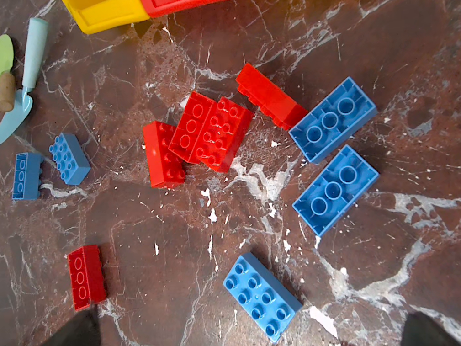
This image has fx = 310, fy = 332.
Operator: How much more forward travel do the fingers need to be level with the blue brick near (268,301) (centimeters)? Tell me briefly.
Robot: Around 11.4 centimeters to go.
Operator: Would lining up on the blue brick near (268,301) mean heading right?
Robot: yes
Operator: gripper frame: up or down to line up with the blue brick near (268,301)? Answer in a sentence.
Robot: You'd move down.
